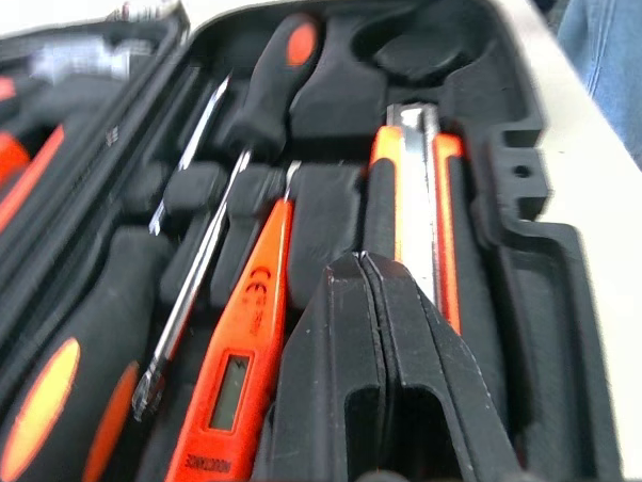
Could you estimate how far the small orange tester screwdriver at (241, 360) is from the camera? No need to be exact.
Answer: 10 cm.
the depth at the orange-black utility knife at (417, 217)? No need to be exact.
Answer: 12 cm.
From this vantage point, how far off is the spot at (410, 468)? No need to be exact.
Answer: 6 cm.
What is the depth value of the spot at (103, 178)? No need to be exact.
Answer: 14 cm.
